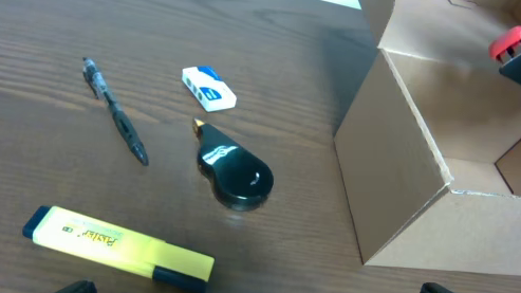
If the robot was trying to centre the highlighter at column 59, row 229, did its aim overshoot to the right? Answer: yes
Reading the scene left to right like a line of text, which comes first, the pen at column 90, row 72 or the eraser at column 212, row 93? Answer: the pen
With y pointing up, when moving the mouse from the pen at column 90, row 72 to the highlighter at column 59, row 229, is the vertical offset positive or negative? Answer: negative
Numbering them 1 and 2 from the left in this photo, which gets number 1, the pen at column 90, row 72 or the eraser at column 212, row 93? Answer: the pen
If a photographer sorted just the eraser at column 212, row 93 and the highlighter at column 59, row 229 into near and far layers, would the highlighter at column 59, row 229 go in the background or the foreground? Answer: the foreground
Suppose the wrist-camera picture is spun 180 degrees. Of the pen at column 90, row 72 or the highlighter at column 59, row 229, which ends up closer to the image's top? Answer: the highlighter
